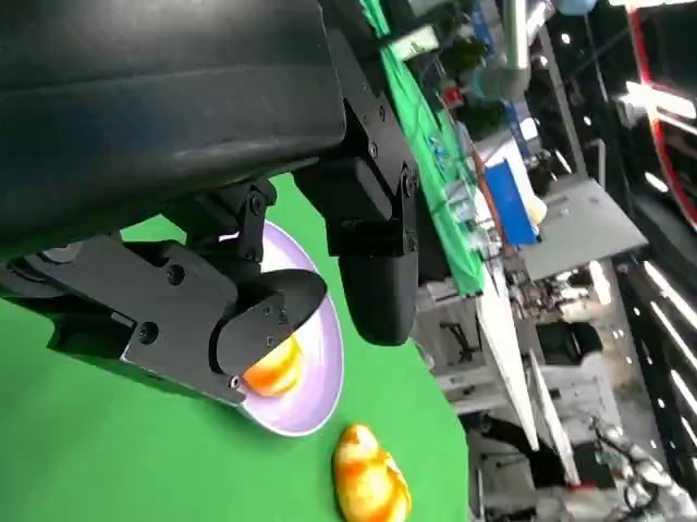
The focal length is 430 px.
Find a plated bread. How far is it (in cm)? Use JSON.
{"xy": [272, 367], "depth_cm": 33.2}
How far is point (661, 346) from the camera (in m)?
4.185
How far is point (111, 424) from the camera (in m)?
0.237
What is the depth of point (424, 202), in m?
1.079
